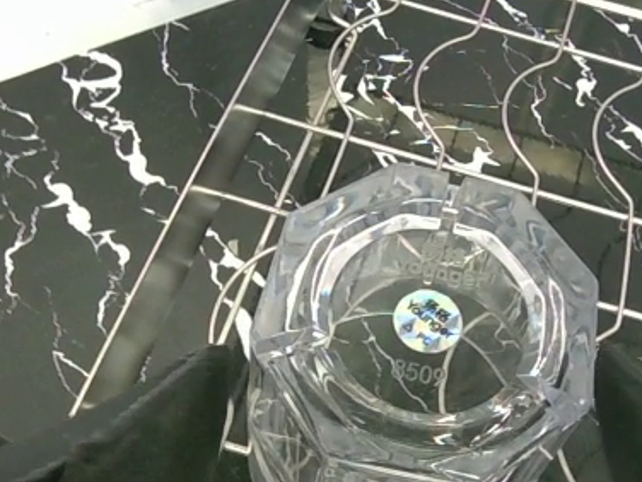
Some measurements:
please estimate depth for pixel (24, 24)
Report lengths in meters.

Depth: 0.358 meters.

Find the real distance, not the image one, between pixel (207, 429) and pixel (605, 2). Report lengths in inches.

The distance is about 11.0 inches.

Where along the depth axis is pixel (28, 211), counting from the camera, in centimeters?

30.2 centimeters.

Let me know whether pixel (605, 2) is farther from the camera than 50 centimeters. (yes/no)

no

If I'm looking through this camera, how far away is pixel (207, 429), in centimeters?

Depth: 13.6 centimeters.

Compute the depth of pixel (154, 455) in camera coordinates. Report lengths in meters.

0.110 meters, roughly.

